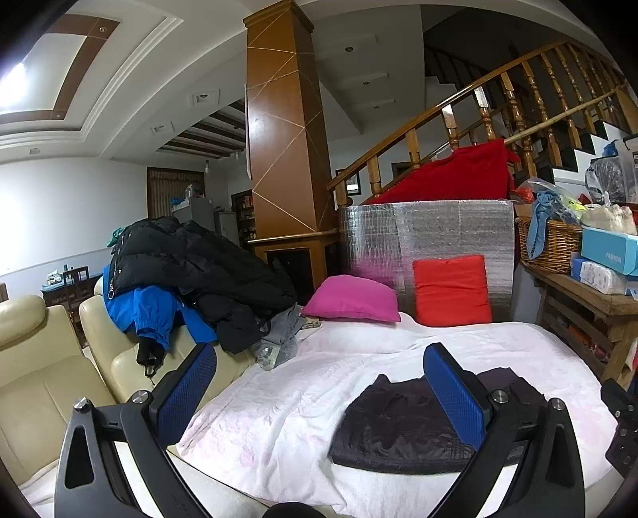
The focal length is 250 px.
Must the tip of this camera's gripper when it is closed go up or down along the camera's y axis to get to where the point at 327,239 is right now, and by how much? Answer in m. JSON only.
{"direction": "up", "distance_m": 0.217}

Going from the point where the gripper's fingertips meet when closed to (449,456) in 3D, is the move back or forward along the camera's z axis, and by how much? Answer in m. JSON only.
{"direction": "forward", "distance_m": 0.177}

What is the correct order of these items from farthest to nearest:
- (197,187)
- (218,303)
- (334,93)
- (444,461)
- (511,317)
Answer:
(197,187), (334,93), (511,317), (218,303), (444,461)

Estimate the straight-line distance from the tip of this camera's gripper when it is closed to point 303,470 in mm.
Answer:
467

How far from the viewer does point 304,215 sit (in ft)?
4.058

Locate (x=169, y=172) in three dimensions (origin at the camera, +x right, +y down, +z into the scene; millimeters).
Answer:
(-3063, -2080, 4043)

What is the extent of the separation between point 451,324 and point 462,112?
12.682 ft

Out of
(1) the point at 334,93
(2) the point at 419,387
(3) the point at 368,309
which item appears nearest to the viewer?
(2) the point at 419,387

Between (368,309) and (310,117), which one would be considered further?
(310,117)

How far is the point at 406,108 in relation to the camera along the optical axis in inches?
138.54

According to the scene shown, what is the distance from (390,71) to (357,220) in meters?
2.831

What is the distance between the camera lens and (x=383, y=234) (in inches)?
51.25

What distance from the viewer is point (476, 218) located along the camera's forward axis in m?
1.074

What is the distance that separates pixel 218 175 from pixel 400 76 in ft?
14.963

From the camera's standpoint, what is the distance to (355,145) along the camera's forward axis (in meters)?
4.330

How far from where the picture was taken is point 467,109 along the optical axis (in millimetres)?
2782

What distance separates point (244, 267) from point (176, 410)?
0.860 m

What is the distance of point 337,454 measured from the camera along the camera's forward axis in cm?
39.2

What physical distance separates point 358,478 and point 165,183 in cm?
528.0

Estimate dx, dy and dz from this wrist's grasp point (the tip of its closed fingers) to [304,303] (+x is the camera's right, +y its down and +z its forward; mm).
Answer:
(-76, 131, 1190)

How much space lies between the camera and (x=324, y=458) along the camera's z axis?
413 millimetres

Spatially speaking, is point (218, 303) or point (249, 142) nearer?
point (218, 303)

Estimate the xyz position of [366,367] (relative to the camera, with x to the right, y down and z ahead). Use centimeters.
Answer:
(16.2, 31.5, 76.8)

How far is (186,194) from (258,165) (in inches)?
143.34

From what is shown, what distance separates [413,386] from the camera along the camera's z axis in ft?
1.896

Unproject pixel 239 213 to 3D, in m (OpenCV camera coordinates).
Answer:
(-1.838, -1.402, 5.398)

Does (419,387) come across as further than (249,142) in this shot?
No
